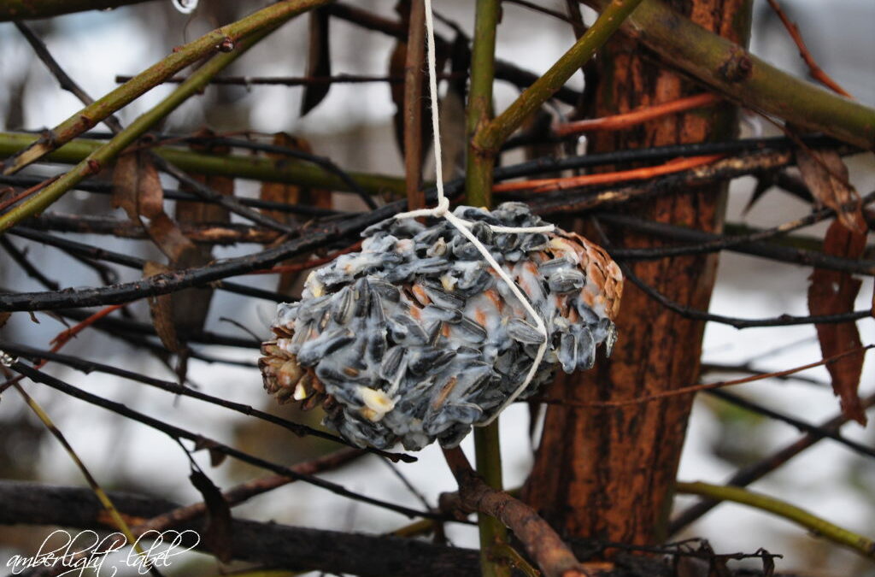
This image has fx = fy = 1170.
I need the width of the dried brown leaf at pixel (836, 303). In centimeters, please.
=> About 1.4 cm
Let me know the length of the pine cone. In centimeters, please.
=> About 9.2 cm
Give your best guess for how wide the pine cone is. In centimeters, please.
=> About 5.5 cm
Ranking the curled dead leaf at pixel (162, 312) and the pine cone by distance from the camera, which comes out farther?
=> The curled dead leaf
